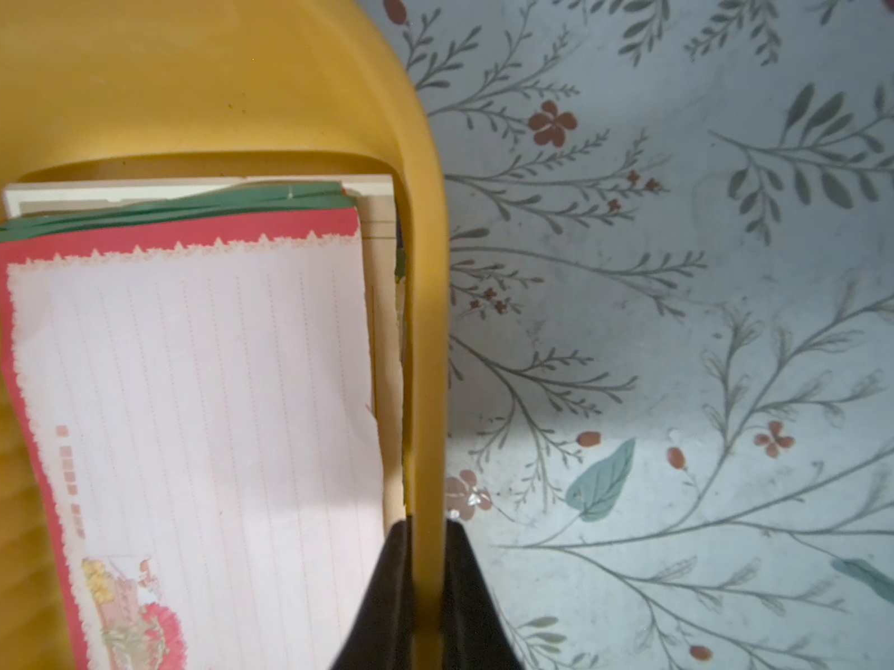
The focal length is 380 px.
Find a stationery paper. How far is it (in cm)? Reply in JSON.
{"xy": [184, 343], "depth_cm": 11.8}
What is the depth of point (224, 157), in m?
0.12
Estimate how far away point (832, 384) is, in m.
0.13
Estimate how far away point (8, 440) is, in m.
0.12
